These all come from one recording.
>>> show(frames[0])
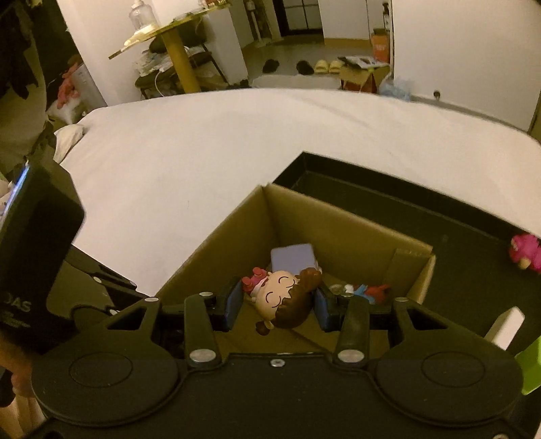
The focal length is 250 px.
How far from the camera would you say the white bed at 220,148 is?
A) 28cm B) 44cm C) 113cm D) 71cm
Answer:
B
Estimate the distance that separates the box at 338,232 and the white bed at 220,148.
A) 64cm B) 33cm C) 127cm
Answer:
B
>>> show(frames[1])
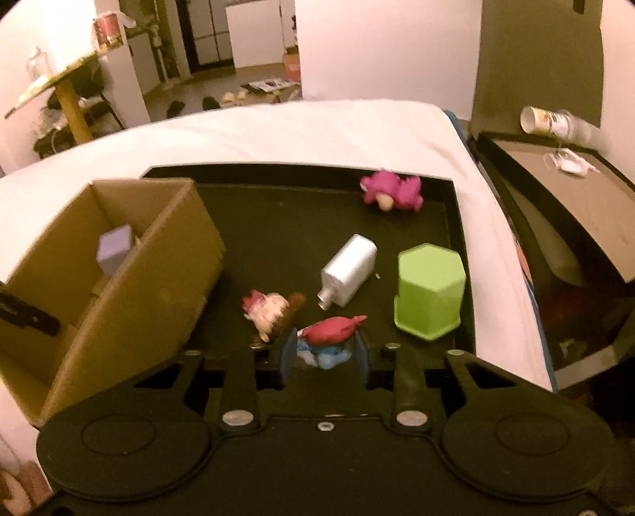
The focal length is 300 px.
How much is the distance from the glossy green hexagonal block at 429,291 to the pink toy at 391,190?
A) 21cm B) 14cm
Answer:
B
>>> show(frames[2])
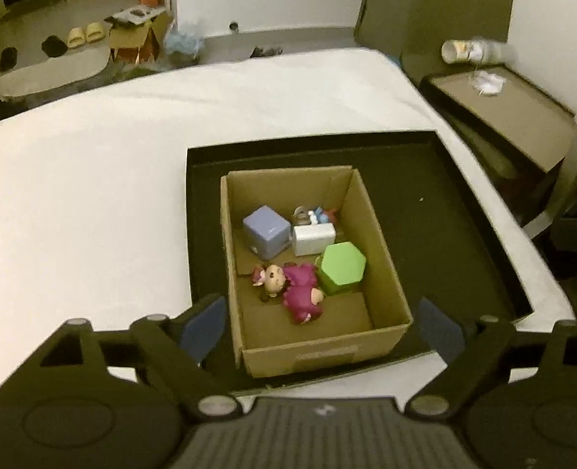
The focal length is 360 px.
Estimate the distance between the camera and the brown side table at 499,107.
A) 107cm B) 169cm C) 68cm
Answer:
C
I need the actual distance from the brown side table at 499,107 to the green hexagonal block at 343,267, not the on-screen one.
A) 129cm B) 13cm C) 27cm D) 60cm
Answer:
D
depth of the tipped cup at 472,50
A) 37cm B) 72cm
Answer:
B
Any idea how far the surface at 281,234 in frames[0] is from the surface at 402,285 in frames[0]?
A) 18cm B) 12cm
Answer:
B
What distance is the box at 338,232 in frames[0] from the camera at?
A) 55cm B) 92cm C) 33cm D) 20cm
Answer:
D
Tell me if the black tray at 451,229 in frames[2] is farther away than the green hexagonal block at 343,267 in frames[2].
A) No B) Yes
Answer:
B
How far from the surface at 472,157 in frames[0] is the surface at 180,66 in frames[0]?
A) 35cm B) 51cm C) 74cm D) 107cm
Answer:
D
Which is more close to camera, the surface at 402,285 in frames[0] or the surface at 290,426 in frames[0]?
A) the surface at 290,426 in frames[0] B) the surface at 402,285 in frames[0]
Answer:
A
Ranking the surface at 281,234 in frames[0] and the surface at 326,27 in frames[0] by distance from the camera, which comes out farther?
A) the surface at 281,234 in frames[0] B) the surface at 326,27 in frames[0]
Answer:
B
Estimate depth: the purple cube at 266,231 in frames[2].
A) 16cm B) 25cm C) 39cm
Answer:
C
